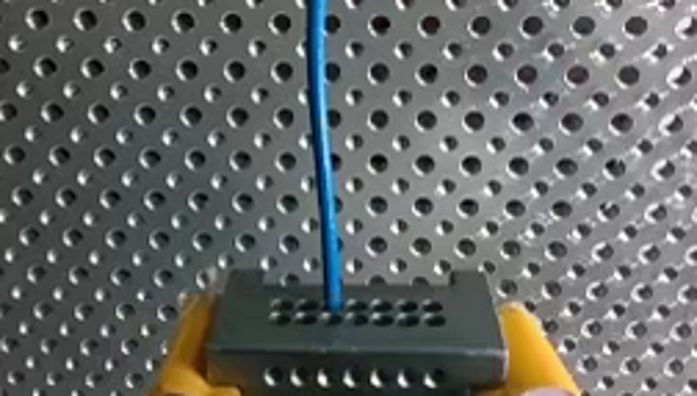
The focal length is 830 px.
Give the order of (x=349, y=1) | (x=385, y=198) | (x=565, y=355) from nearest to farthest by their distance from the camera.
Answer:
(x=349, y=1) → (x=385, y=198) → (x=565, y=355)

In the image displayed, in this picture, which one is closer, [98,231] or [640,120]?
[640,120]

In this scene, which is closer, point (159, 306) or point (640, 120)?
point (640, 120)

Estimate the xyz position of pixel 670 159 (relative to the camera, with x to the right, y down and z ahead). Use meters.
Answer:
(0.135, -0.016, 0.351)

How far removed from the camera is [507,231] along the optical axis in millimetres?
369

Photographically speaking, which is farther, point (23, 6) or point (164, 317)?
point (164, 317)

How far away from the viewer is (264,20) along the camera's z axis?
33.7cm

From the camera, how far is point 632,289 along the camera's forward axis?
37.8cm

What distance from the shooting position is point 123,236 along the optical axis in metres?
0.387

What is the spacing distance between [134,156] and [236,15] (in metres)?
0.078

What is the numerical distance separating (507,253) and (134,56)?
0.184 metres

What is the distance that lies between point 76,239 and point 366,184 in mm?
139

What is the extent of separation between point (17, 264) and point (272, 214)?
125 millimetres

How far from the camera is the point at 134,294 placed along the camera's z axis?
39.6cm

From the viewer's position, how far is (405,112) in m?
0.350

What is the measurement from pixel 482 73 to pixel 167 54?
0.429 feet

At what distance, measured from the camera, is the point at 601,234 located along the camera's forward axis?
1.205ft

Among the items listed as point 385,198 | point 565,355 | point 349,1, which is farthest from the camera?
point 565,355

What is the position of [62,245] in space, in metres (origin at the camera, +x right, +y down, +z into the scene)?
(-0.133, 0.022, 0.387)

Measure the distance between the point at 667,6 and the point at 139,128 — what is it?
22.2 cm

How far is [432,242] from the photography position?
374 millimetres

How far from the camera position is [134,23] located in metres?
0.345

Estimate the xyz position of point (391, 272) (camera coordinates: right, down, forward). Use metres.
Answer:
(0.020, 0.034, 0.382)
